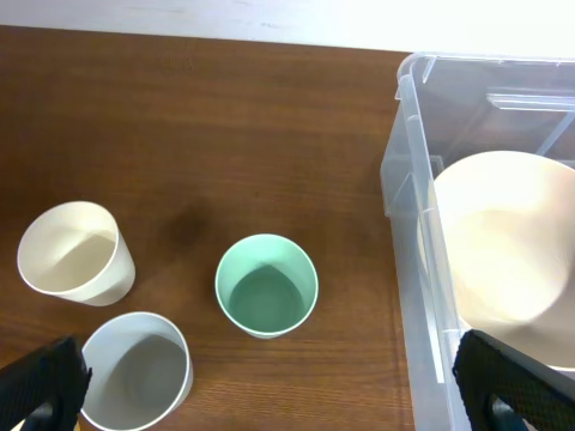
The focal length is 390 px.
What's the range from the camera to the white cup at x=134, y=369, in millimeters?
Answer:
333mm
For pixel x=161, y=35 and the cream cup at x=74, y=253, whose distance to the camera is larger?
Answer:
Pixel x=161, y=35
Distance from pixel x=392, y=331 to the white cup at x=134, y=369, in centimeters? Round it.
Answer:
23cm
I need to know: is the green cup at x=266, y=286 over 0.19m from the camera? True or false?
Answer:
True
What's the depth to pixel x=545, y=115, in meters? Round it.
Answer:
0.38m
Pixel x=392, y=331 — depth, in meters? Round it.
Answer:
0.36m
